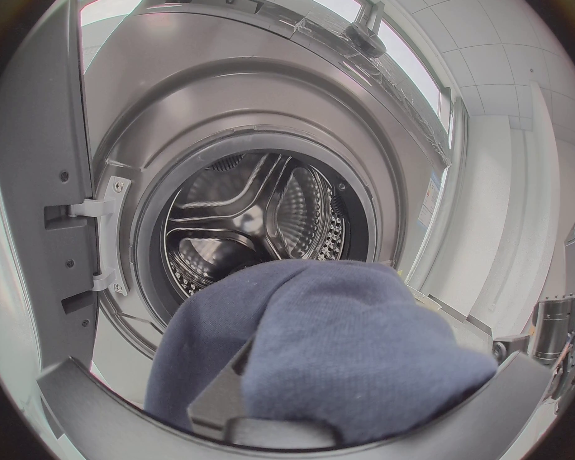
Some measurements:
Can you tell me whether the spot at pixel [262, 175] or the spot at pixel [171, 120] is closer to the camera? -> The spot at pixel [171, 120]
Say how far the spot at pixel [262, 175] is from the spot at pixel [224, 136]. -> 307 mm
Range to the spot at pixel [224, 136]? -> 125 mm
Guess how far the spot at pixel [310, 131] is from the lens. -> 151 mm
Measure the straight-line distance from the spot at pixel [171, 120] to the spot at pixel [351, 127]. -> 188 mm
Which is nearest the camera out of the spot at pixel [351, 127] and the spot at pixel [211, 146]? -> The spot at pixel [211, 146]
